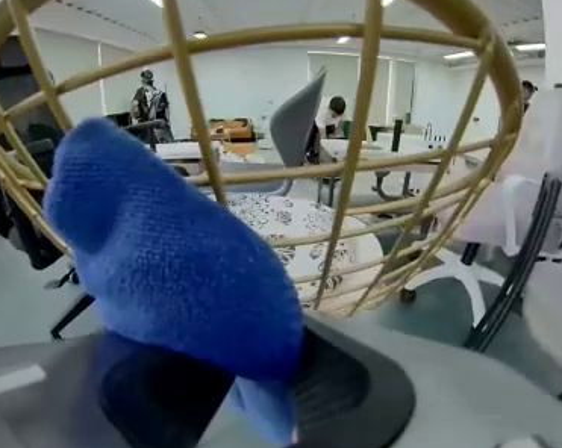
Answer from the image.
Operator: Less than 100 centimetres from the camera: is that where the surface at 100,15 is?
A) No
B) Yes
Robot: A
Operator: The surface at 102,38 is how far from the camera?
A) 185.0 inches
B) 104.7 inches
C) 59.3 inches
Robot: B
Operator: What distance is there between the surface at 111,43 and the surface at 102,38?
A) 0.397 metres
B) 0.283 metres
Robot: B
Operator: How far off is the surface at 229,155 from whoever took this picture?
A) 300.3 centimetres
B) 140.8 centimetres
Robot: A
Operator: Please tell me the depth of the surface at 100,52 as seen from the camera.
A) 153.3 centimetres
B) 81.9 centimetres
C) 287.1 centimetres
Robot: C
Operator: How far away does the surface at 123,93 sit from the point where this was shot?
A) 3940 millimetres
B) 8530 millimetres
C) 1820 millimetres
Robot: A
